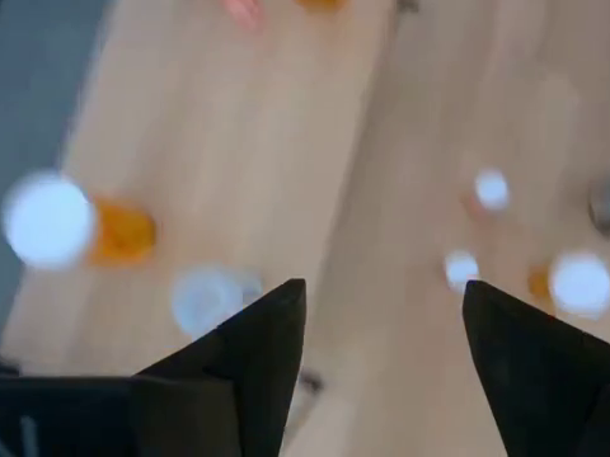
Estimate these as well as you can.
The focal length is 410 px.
**Question:** Give me the range from the camera to the surface at (501, 389).
**Answer:** 80 mm

**Question:** Give an estimate of the distance between the surface at (536, 66) and the surface at (184, 38).
**Answer:** 338 mm

**Question:** What is the distance between the camera and the surface at (558, 343)?
**Answer:** 65 mm

**Question:** For this image, determine the depth of the surface at (327, 342).
**Answer:** 392 mm

**Question:** What's the depth of the surface at (409, 334) in this frame?
**Answer:** 379 mm

